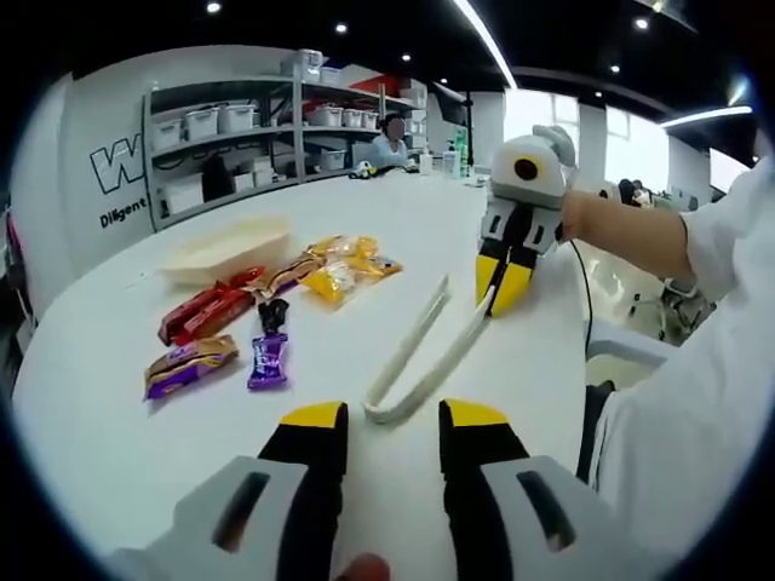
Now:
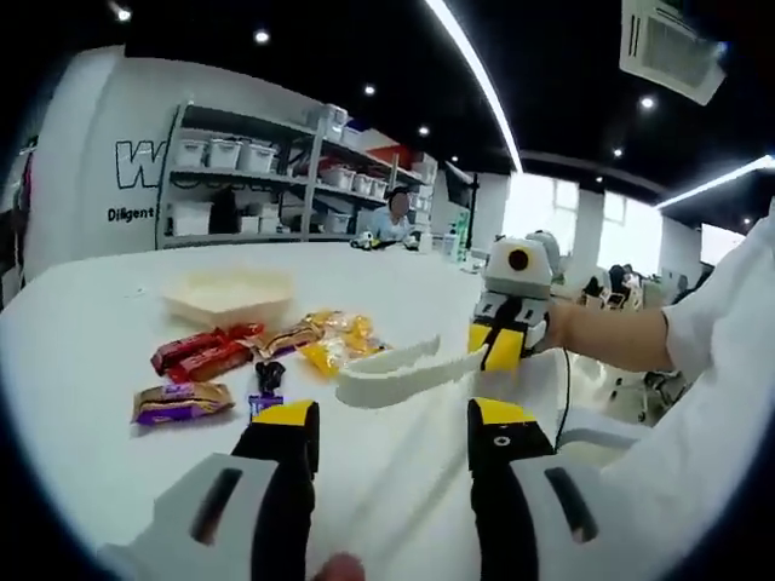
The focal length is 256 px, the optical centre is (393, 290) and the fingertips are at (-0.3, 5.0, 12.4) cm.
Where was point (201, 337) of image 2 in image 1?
[202, 295]
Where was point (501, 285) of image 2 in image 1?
[509, 190]
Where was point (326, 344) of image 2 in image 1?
[328, 269]
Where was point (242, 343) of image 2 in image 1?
[244, 290]
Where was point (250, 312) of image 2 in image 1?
[248, 257]
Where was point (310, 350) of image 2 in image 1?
[313, 279]
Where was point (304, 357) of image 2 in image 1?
[307, 288]
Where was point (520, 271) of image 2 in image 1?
[528, 181]
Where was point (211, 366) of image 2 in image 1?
[213, 319]
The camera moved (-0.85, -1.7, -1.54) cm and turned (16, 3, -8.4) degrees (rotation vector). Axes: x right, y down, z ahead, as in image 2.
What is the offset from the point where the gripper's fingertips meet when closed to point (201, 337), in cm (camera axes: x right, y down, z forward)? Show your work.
Same point in image 1: (202, 295)
Lens distortion: too large to triangulate
Depth by eye ~ 20.1 cm
Right of the camera ~ -19.2 cm
Down from the camera ~ 4.7 cm
From the fingertips = (right, down, depth) - fingertips = (-19.2, 4.7, 20.1) - (-0.3, 5.0, 12.4) = (-18.9, -0.3, 7.7) cm
Is that point where the fingertips would close? no
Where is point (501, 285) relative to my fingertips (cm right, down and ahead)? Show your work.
Same point in image 1: (509, 190)
Lens distortion: too large to triangulate
Depth by eye ~ 26.8 cm
Right of the camera ~ 12.2 cm
Down from the camera ~ -0.6 cm
From the fingertips = (right, down, depth) - fingertips = (12.2, -0.6, 26.8) - (-0.3, 5.0, 12.4) = (12.5, -5.6, 14.4) cm
Is that point where the fingertips would close? no
